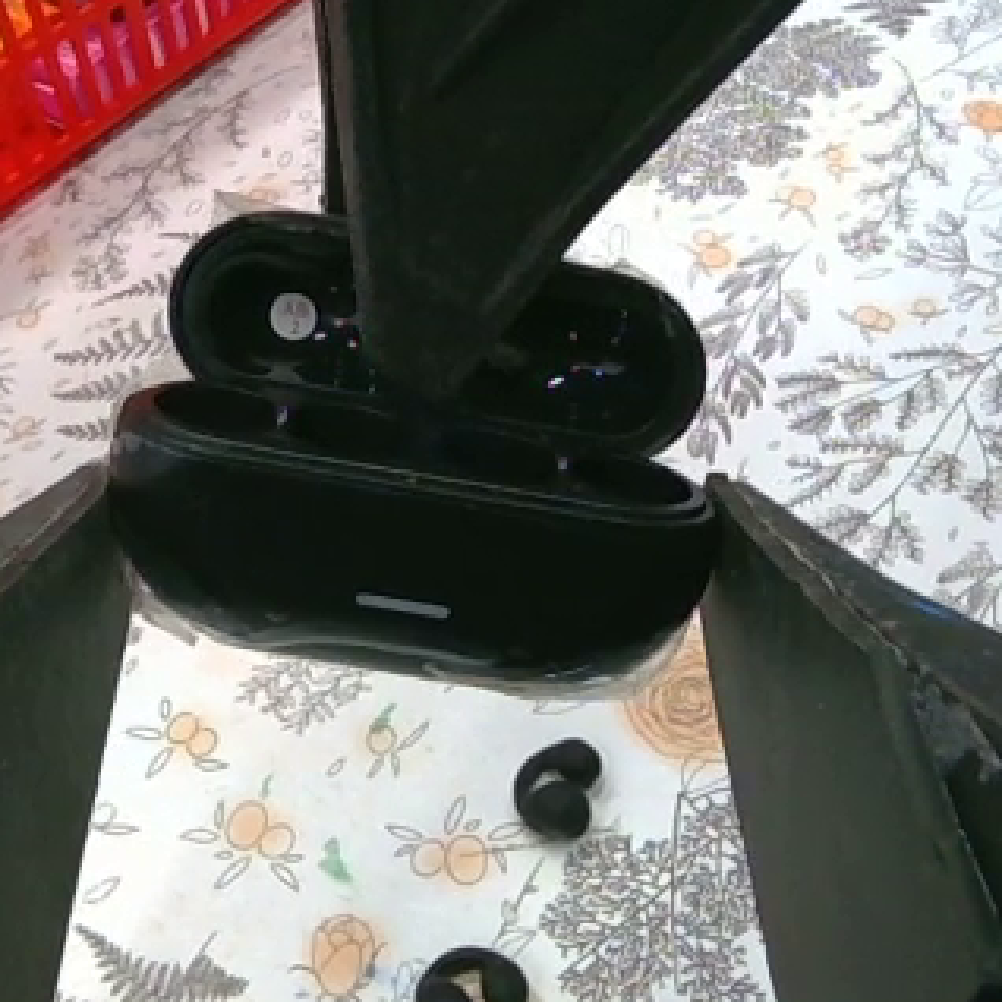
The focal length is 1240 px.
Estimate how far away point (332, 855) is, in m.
0.328
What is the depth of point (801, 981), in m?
0.111
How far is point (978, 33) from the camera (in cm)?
54.0
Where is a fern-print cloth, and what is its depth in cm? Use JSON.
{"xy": [962, 231], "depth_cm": 45.9}
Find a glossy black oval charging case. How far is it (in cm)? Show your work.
Position in the image: (499, 534)
Edge pixels: (123, 404), (707, 502)
Size in pixels = sqrt((707 - 123)^2 + (502 - 404)^2) = 592 px
Actual size ≈ 6.4 cm
Depth = focal length * actual size / size in pixels = 1240 * 6.4 / 592 = 13.4 cm
